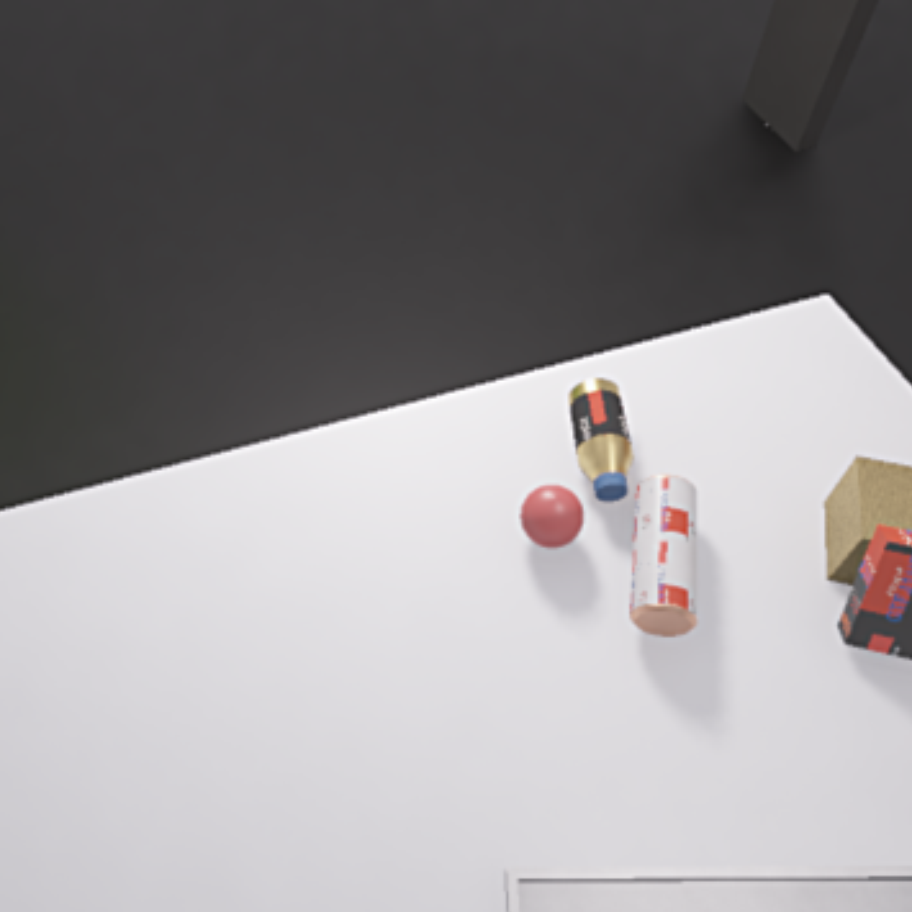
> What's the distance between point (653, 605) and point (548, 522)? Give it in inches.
4.2 in
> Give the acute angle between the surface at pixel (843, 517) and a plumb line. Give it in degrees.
0°
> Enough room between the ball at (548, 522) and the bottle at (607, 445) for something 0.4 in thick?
yes
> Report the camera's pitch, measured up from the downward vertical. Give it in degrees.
36°
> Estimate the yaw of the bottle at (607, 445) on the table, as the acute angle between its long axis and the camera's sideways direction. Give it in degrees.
88°
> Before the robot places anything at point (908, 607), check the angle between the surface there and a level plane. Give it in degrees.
60°
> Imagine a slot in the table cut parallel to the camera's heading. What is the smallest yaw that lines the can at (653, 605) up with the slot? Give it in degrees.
7°
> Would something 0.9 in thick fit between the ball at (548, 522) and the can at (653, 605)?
yes
